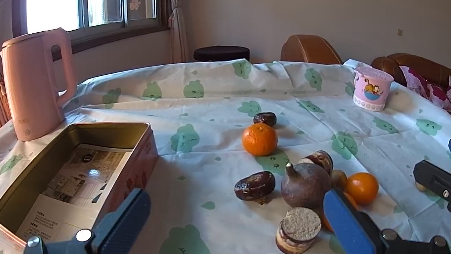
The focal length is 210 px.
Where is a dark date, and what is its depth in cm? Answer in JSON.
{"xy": [254, 185], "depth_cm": 19.1}
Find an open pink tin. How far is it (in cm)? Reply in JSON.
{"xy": [70, 170], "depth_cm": 22.3}
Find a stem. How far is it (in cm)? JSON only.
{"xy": [290, 170], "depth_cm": 18.6}
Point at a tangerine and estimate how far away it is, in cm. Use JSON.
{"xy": [259, 139], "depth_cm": 25.8}
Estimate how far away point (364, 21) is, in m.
2.00
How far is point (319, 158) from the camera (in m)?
0.22
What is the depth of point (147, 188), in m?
0.21
